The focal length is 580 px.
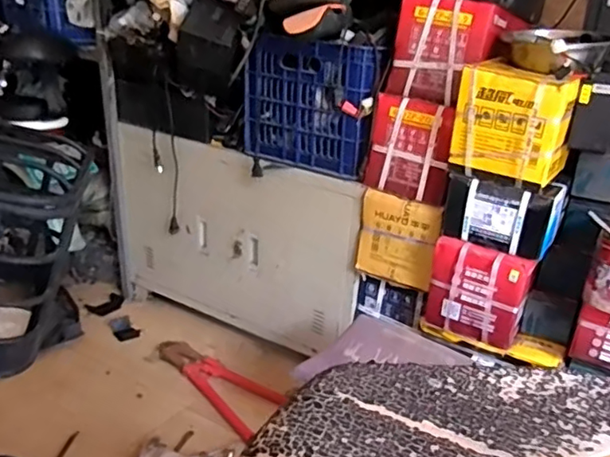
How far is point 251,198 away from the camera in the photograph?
4.955ft

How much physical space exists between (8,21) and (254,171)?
864 mm

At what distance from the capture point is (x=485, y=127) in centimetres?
105.6

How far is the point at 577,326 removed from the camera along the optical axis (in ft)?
3.449

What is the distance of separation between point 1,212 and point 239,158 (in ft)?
3.052

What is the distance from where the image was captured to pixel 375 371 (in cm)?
32.1

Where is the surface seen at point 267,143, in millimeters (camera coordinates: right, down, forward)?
(-83, -200, 1442)

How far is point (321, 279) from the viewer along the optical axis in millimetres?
1457

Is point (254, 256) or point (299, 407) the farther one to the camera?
point (254, 256)

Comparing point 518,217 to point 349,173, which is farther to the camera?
point 349,173

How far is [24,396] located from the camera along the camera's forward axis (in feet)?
4.739

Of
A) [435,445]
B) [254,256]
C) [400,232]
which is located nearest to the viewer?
[435,445]

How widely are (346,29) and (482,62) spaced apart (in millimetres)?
313

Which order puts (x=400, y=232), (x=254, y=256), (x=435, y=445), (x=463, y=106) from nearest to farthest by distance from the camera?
(x=435, y=445)
(x=463, y=106)
(x=400, y=232)
(x=254, y=256)

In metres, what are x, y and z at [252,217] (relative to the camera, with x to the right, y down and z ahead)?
(-0.129, -0.023, 1.527)

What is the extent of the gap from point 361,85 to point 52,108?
2.711ft

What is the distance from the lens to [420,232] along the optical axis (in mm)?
1234

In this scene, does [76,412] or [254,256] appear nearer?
[76,412]

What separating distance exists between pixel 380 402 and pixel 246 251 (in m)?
1.291

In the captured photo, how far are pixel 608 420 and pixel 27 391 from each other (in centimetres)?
148.5

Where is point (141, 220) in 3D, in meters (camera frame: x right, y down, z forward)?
(-0.476, -0.017, 1.787)

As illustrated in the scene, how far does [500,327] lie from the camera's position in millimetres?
1129

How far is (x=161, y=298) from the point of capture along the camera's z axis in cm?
191.4
